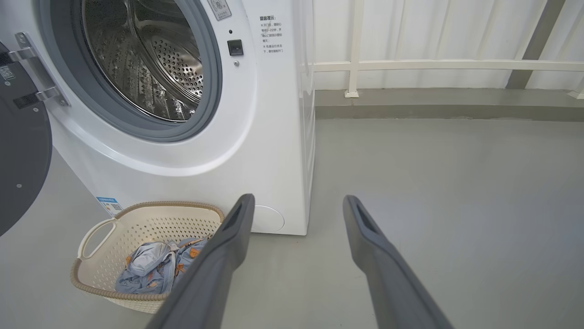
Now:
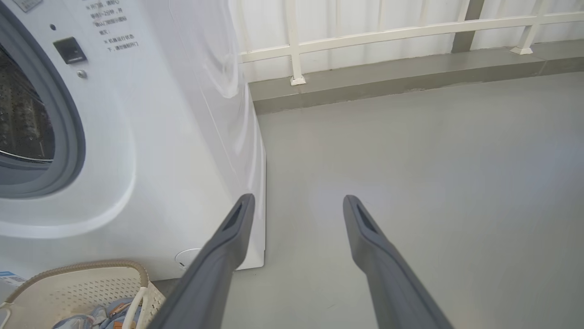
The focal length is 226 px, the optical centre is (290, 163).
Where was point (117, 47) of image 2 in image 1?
[269, 51]
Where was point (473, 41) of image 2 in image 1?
[529, 80]
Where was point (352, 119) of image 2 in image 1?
[397, 135]
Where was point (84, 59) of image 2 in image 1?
[241, 54]
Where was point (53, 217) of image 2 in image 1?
[167, 161]
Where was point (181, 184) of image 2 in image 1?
[272, 150]
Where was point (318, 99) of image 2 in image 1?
[367, 113]
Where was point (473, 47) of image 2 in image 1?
[529, 86]
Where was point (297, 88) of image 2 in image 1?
[350, 100]
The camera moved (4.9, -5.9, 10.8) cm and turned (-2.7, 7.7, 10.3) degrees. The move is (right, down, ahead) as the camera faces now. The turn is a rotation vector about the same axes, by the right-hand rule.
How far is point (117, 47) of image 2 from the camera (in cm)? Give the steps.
Same point in image 1: (269, 51)
Lens distortion: too large to triangulate
Depth: about 18.5 cm
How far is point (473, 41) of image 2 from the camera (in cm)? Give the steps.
Same point in image 1: (529, 80)
Lens distortion: too large to triangulate
Depth: about 106.0 cm
